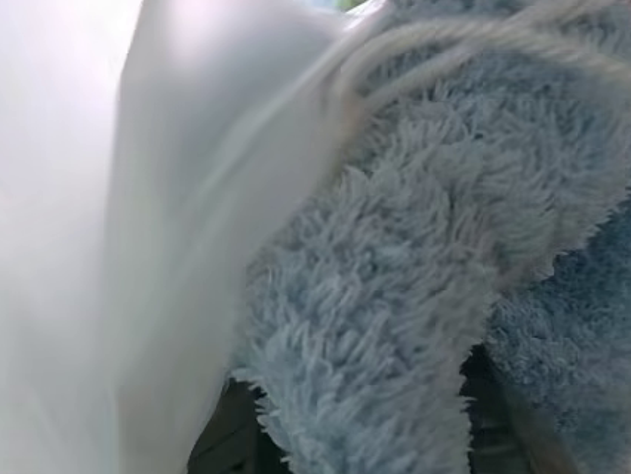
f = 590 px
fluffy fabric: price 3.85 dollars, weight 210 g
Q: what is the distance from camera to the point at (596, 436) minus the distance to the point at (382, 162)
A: Around 25 millimetres
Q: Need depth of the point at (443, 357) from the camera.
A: Around 58 millimetres
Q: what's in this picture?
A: it's a blurry close-up of some fluffy fabric next to a smooth, pale sheet-like material, with a cord across the top.
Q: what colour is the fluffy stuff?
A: it's a greyish blue.
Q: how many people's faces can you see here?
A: there are no faces in view.
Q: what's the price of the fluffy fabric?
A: the fluffy fabric's price is 3.85 dollars.
